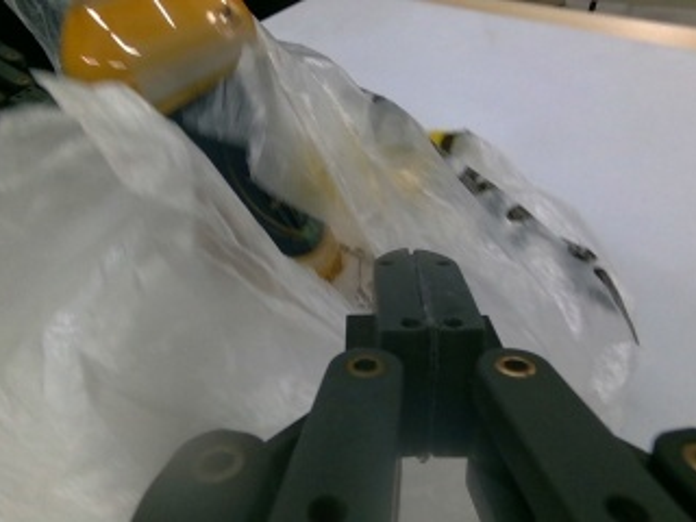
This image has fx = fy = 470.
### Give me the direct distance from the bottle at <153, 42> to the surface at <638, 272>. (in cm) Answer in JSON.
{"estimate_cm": 19.1}

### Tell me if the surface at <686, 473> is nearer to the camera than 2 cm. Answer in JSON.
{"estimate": false}

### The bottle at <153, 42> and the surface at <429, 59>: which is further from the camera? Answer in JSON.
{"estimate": "surface at <429, 59>"}

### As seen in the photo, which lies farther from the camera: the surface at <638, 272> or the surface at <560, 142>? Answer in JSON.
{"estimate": "surface at <560, 142>"}

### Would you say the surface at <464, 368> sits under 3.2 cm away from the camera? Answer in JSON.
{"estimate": false}

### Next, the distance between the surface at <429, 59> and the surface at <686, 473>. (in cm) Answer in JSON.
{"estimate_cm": 36.1}

